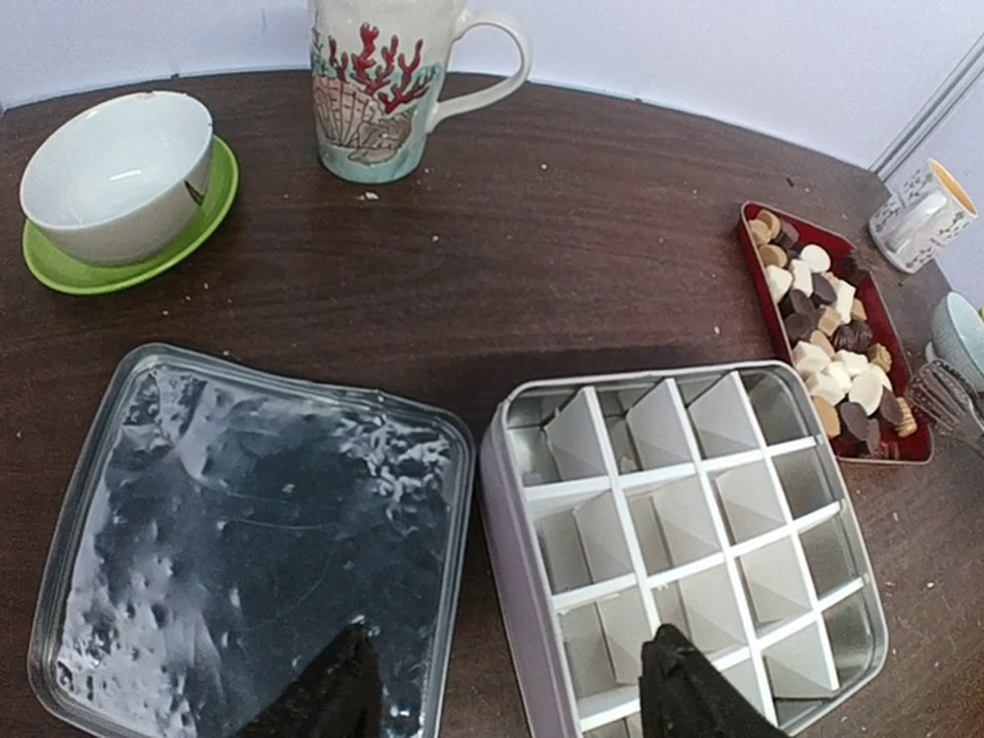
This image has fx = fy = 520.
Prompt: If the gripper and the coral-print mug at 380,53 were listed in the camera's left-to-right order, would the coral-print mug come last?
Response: no

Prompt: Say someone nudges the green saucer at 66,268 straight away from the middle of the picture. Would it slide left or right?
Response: left

